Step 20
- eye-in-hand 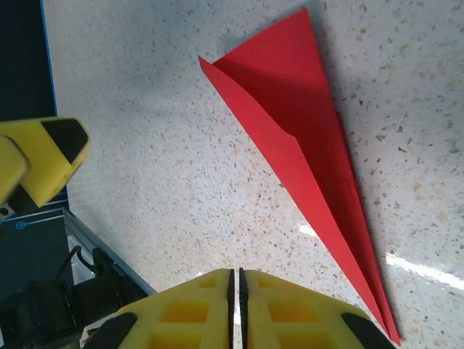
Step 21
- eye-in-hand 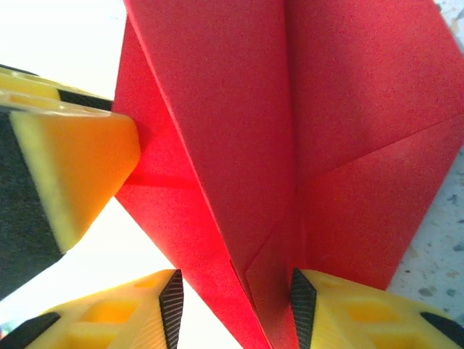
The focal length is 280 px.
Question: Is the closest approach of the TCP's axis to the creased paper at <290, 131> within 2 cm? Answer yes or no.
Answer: no

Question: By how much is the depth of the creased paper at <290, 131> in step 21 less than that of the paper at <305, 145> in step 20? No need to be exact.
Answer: 8 cm

